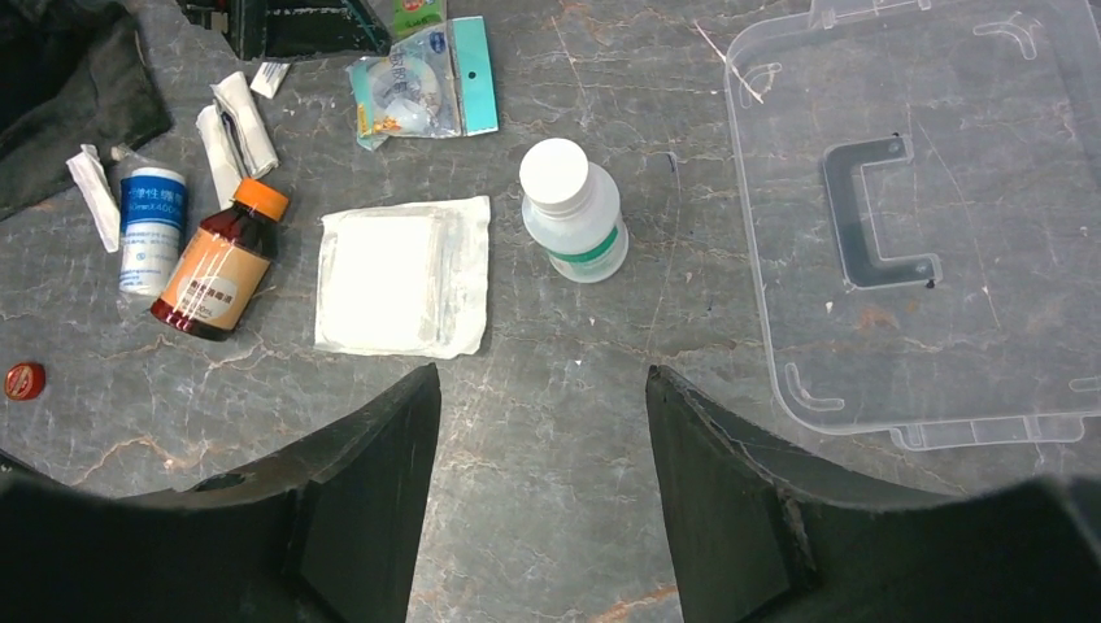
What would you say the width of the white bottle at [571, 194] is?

44mm

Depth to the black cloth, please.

419mm

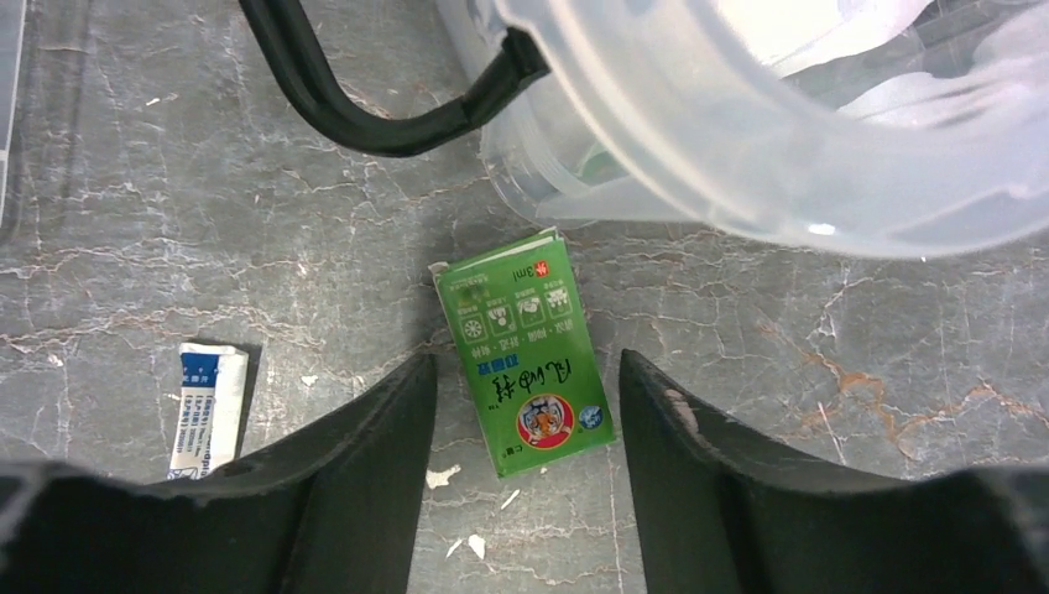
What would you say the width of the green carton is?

33mm

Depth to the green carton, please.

134mm

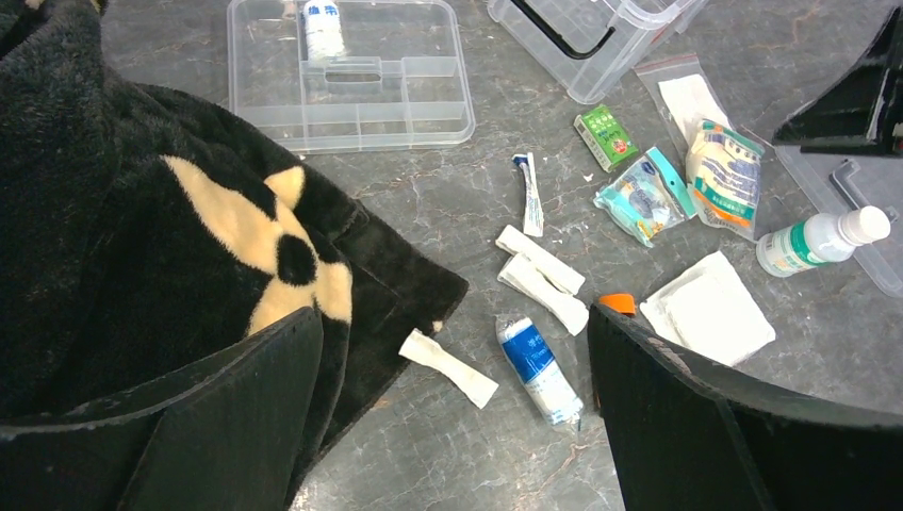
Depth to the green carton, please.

442mm

